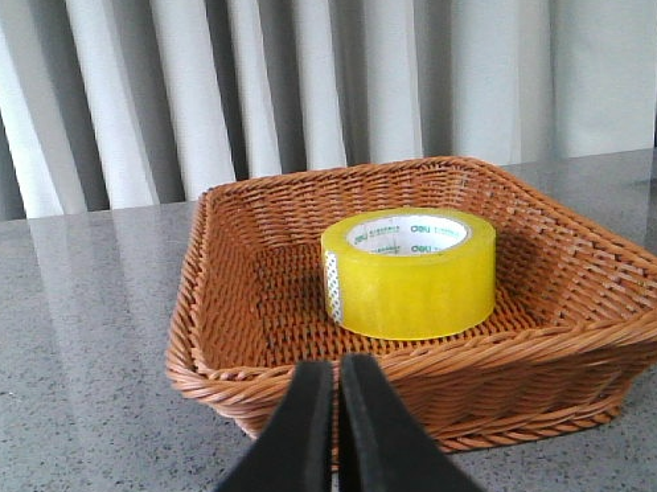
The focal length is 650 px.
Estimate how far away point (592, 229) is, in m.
0.38
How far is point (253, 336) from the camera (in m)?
0.38
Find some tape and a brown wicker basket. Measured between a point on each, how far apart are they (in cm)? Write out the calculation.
Tape: pixel (409, 273), depth ~ 36.4 cm
Brown wicker basket: pixel (591, 307), depth ~ 35.4 cm
Difference in the image plane ~ 10.0 cm
Depth difference = 36.4 - 35.4 = 1.0 cm
Distance = sqrt(difference in the image plane**2 + depth difference**2) = sqrt(10.0**2 + 1.0**2) = 10.0 cm
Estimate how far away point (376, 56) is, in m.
0.71
